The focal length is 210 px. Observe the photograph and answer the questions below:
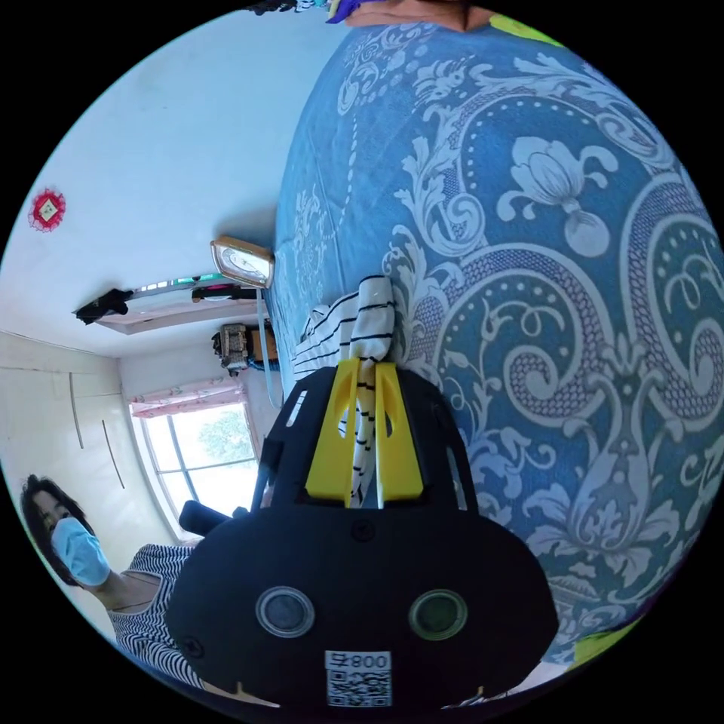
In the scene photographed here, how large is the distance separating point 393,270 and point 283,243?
3.034ft

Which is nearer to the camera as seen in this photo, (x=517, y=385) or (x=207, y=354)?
(x=517, y=385)

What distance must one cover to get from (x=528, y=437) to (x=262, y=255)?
62.63 inches

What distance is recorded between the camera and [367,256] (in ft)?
0.80

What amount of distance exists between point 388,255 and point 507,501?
249mm

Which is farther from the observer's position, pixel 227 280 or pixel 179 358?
pixel 179 358

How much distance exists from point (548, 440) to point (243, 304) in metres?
3.57

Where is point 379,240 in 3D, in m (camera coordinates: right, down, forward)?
(0.017, -0.146, 0.214)

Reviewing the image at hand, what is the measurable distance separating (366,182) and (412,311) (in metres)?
0.19

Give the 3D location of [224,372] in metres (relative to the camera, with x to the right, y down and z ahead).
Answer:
(-2.966, 0.056, 3.896)

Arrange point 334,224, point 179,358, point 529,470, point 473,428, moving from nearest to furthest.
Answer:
point 529,470
point 473,428
point 334,224
point 179,358

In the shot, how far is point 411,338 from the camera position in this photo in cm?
19.9

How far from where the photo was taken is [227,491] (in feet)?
13.06

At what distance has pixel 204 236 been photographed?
102.7 centimetres

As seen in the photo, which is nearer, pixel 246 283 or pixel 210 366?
pixel 246 283

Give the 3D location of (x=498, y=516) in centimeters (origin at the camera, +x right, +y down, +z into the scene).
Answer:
(10.4, 11.4, 12.0)

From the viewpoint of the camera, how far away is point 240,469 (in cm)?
415.0

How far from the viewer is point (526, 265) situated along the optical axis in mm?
91

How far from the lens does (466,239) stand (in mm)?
123

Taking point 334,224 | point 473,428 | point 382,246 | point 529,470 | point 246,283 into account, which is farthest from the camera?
point 246,283

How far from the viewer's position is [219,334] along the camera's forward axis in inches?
126.20

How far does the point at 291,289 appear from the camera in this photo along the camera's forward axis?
81.8cm
